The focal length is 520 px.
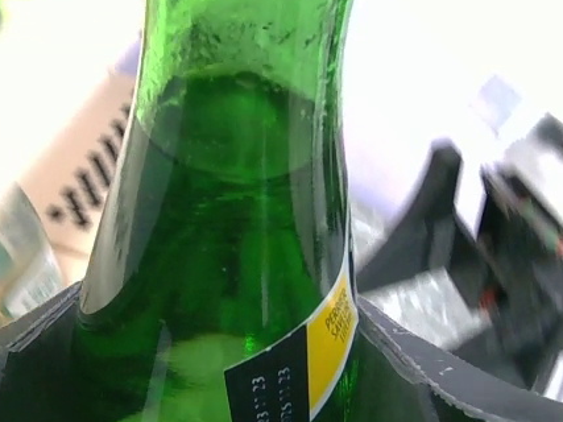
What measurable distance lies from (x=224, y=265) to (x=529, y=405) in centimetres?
4.5

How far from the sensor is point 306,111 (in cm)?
7.3

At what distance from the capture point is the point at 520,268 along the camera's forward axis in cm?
26.9

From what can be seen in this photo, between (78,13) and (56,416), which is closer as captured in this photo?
(56,416)

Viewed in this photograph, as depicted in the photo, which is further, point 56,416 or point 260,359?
point 56,416

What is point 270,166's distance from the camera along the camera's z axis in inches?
2.90

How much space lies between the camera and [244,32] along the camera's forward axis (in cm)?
6.5

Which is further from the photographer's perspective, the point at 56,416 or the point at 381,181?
the point at 381,181

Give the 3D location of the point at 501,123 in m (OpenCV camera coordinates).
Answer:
(0.099, -0.039, 0.243)

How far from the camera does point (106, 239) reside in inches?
3.33

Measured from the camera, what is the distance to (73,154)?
0.467 meters

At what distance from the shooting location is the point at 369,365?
0.108 m

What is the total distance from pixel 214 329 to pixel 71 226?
37.5 centimetres

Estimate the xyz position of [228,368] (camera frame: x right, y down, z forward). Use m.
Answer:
(-0.008, 0.025, 0.079)

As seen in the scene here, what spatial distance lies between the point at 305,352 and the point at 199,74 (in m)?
0.046

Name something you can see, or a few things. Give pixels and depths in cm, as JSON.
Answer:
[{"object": "green bottle", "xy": [215, 245], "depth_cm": 7.5}]

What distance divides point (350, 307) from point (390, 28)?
0.621 meters

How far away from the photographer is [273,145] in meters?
0.073
